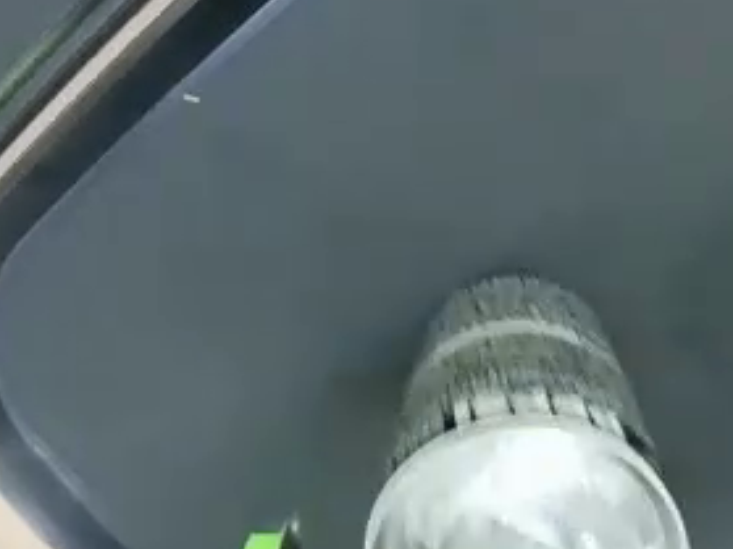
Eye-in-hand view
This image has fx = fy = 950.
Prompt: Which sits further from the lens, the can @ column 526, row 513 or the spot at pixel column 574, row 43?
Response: the spot at pixel column 574, row 43

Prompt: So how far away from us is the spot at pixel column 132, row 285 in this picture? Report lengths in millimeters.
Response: 263 mm

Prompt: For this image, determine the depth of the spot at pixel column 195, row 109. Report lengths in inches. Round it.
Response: 10 in

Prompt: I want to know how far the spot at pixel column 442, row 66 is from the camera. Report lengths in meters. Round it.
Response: 0.24 m

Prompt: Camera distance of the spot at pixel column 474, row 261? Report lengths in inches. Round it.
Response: 10 in

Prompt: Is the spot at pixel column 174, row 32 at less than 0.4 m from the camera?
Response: yep

